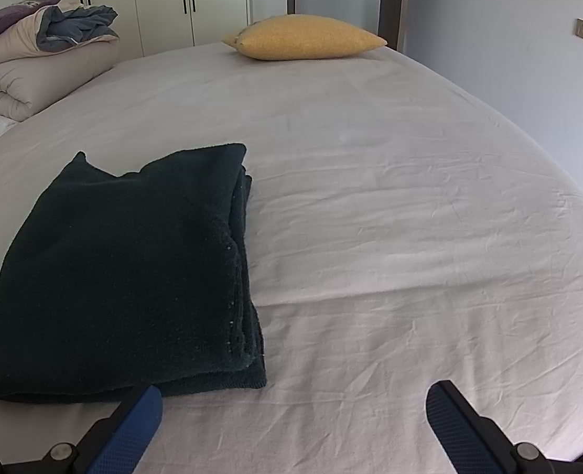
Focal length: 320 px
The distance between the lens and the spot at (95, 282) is 177 millimeters.
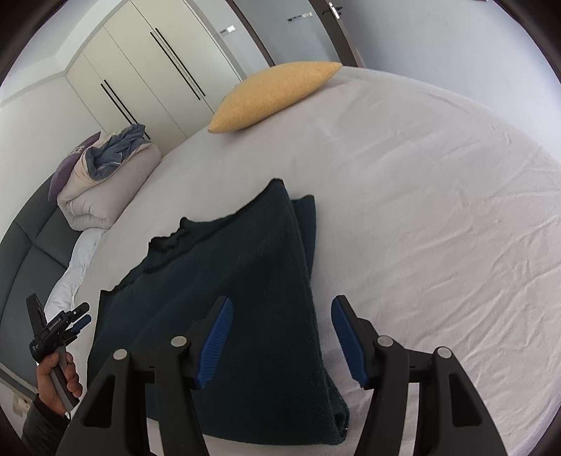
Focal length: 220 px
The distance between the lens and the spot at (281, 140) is 392 millimeters.
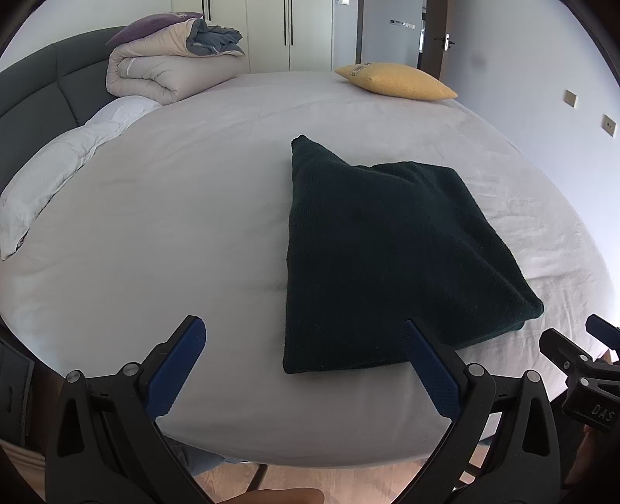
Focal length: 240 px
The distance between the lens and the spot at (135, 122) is 775 millimeters.
